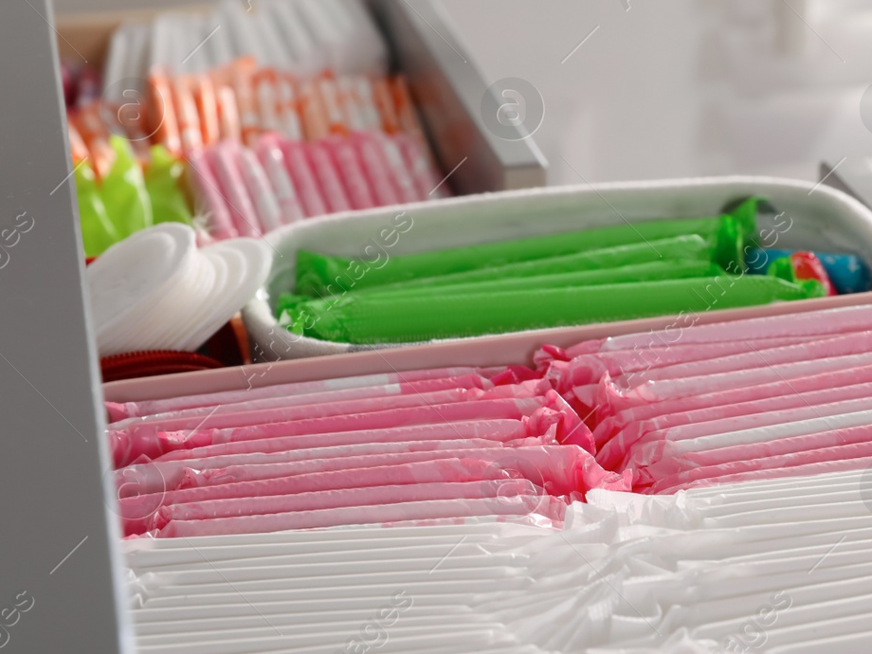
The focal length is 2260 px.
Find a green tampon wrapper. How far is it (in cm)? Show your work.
Location: (532, 306)
Edge pixels: (290, 324), (823, 288)
Apparent size = √((823 - 290)² + (324 - 288)²) = 534 px
True size ≈ 11.6 cm
Distance = focal length · true size / apparent size = 2260 · 11.6 / 534 = 49.1 cm
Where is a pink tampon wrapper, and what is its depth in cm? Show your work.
Location: (336, 426)
Edge pixels: (113, 445), (577, 422)
Apparent size = √((577 - 113)² + (445 - 422)²) = 465 px
True size ≈ 9.0 cm
Distance = focal length · true size / apparent size = 2260 · 9.0 / 465 = 43.7 cm
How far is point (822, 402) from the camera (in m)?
0.449
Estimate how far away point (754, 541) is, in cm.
40.1
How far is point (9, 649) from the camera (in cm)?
29.4
